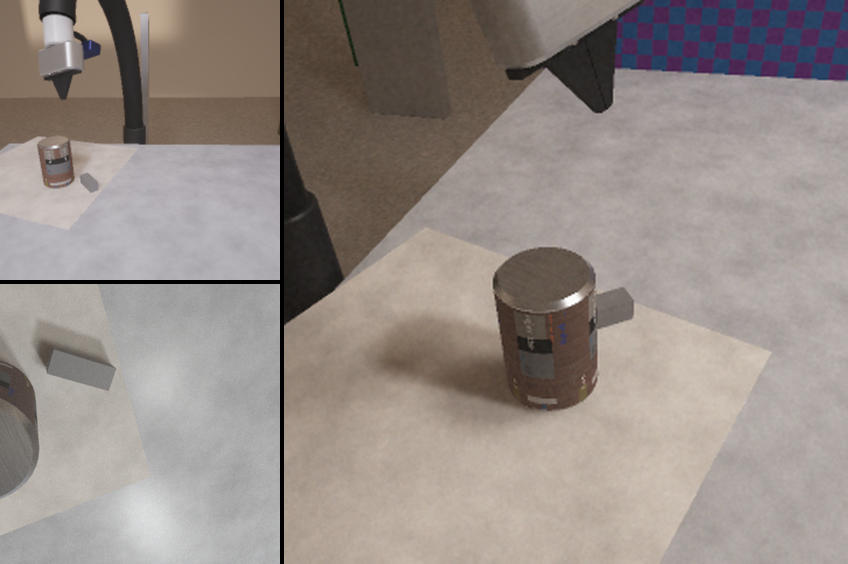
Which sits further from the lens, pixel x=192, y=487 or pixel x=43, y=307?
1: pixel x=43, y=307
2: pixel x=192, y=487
2: pixel x=192, y=487
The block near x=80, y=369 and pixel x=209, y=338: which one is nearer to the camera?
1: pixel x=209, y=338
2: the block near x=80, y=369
2: the block near x=80, y=369
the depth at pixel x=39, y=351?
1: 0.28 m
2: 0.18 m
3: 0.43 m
1: 0.28 m
